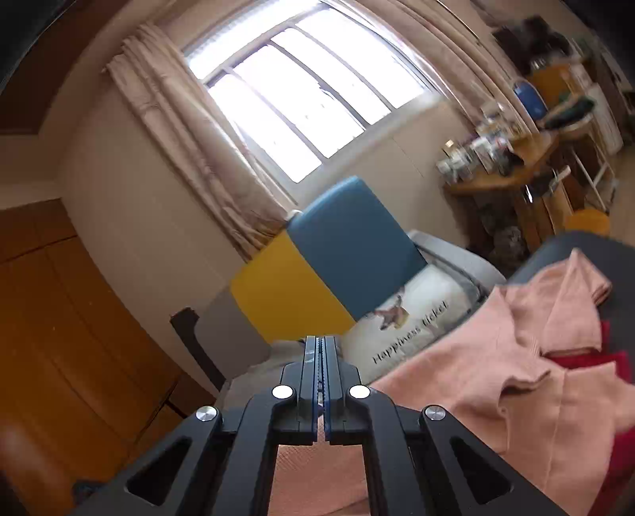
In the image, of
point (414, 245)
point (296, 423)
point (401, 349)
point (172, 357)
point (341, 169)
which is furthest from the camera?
point (172, 357)

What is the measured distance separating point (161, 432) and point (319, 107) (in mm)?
2053

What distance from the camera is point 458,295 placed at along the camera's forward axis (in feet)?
1.927

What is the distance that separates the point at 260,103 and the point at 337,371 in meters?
1.427

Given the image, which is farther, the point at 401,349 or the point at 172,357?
the point at 172,357

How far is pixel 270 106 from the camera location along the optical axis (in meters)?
1.065

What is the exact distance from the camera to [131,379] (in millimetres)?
1121

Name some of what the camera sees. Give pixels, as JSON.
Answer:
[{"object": "red garment", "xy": [587, 359]}]

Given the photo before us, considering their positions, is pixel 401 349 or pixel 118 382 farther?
pixel 118 382

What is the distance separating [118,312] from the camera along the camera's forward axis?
1.335 metres

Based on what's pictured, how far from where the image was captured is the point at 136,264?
1319 mm

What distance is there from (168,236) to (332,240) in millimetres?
994

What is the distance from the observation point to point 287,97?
1047mm

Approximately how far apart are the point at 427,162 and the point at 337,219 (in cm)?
60.3

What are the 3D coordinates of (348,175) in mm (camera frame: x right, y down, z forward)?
(158, -506, 1125)

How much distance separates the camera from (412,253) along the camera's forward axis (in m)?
0.879

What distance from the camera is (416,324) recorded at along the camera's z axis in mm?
637

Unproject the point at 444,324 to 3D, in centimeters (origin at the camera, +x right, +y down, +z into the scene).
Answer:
(34.9, 12.5, 59.2)
